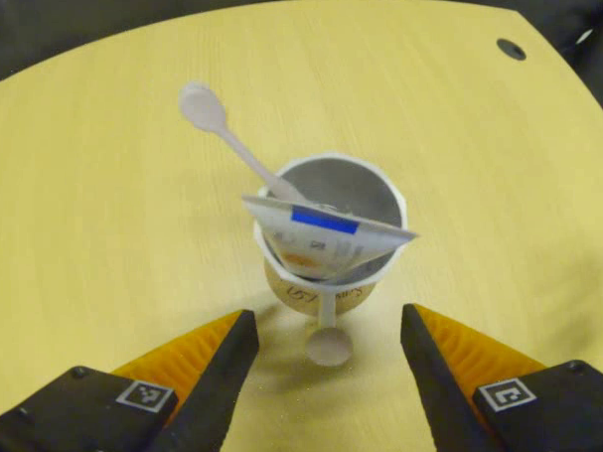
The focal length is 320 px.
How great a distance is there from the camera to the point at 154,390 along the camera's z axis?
7.6 centimetres

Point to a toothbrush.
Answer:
[205,109]

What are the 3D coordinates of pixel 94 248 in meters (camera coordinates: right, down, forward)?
(-0.187, 0.031, 0.245)

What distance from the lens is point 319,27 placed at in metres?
0.32

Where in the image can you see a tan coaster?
(321, 298)

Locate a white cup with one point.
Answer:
[336,192]

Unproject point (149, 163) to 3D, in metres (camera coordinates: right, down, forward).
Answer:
(-0.144, -0.062, 0.269)

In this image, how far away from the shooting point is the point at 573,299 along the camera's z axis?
0.752 ft

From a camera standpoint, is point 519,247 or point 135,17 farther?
point 135,17

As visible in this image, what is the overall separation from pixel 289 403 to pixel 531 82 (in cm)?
50.6

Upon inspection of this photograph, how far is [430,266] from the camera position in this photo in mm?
248

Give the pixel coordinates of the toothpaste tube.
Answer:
[326, 234]

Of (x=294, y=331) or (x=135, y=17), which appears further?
(x=135, y=17)

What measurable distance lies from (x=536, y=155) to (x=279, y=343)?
1.110ft

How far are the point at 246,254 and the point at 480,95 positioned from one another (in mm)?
323

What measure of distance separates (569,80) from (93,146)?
67.8 cm

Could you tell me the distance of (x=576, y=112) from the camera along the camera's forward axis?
0.984 feet

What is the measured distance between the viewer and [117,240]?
248 millimetres

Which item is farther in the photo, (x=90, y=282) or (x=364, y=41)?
(x=364, y=41)

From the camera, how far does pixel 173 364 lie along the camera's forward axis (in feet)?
0.33

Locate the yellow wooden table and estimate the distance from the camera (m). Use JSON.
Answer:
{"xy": [82, 217], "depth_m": 0.252}

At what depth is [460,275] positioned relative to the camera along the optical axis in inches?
9.61
